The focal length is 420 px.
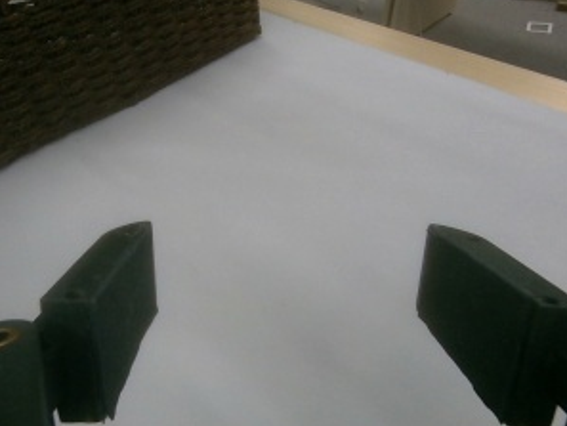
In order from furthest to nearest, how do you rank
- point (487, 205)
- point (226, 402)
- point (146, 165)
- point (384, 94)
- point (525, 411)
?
point (384, 94), point (146, 165), point (487, 205), point (226, 402), point (525, 411)

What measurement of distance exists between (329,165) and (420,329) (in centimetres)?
14.5

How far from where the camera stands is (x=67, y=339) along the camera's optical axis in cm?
6.7

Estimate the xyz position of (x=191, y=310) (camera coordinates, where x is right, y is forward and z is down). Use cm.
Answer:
(-5.5, 24.2, 5.8)

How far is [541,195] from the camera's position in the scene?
30.5 centimetres

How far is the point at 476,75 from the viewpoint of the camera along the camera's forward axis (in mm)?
459

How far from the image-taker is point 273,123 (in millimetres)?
370

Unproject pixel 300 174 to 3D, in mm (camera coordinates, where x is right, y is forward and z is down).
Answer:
(12, 322, -29)

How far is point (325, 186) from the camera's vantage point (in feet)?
1.031

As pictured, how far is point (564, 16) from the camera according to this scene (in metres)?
2.040

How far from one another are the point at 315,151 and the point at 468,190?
0.116 m

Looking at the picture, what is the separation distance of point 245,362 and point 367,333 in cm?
6.9

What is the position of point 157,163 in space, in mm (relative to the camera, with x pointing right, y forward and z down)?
(-104, 334, -41)

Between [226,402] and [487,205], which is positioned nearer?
[226,402]

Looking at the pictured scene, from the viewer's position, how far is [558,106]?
0.418 m

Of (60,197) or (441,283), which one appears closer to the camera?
(441,283)

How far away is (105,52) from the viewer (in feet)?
1.154

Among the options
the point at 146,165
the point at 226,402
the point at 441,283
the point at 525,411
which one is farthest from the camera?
the point at 146,165

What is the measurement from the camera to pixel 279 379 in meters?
0.215

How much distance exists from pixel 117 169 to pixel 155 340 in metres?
0.162

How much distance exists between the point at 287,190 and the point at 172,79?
0.197 metres

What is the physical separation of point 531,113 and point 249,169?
249 mm
